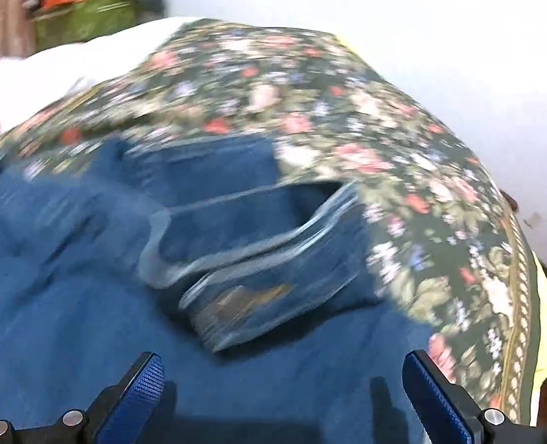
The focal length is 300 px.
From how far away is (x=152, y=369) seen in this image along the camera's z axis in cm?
9.7

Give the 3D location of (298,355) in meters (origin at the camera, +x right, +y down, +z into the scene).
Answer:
(0.014, 0.074, 0.155)

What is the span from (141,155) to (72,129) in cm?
15.3

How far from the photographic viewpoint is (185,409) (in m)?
0.137

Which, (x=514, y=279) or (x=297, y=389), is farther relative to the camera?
(x=514, y=279)

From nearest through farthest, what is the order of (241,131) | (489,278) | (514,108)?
(489,278), (241,131), (514,108)

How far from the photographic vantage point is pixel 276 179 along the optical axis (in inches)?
8.43

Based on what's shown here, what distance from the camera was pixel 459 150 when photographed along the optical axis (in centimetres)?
43.9

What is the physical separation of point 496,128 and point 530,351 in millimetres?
1243

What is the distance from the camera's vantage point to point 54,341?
0.500 feet

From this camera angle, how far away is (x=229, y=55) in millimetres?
458

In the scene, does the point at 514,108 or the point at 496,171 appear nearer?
the point at 514,108

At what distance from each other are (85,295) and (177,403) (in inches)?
3.95

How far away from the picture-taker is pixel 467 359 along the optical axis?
0.189 m

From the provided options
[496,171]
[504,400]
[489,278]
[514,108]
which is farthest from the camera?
[496,171]

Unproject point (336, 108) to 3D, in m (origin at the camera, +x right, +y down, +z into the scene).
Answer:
(0.101, -0.190, 0.464)

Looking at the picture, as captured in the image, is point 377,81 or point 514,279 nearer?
point 514,279

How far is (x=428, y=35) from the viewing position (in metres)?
0.936

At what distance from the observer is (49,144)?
0.917 feet

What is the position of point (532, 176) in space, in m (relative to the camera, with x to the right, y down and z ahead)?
(1.259, -0.288, 1.065)

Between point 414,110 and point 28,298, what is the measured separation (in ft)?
2.000

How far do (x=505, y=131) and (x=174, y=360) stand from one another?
4.908ft

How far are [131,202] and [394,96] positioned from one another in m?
0.503
